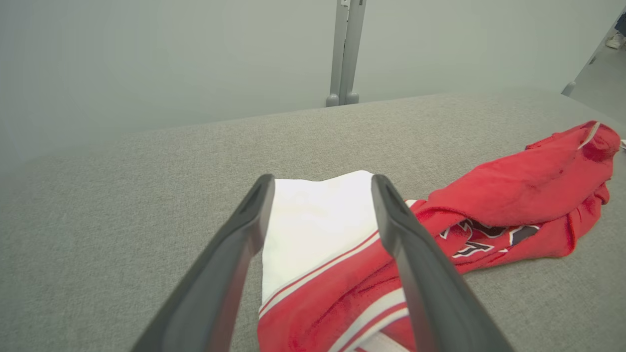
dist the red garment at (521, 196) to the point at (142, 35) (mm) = 670
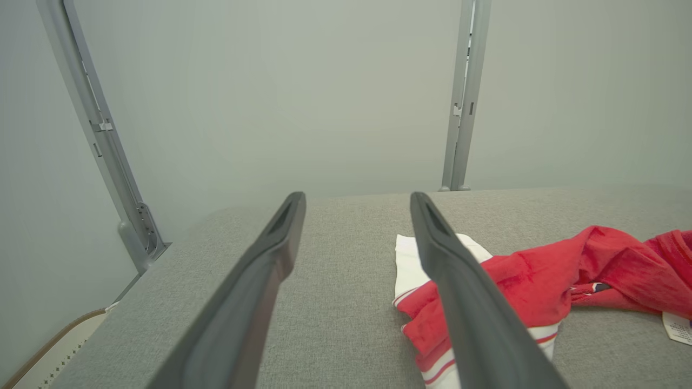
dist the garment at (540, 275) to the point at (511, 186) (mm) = 712
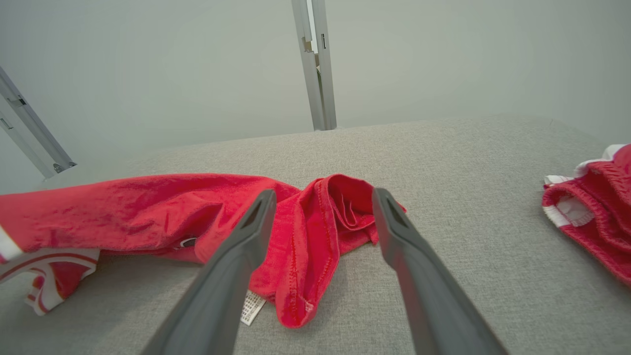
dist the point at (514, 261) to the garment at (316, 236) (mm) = 166
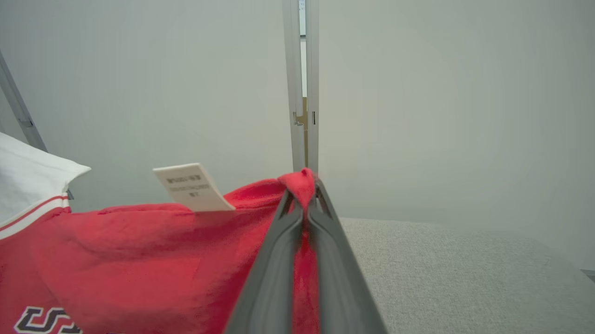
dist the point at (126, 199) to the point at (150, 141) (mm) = 307
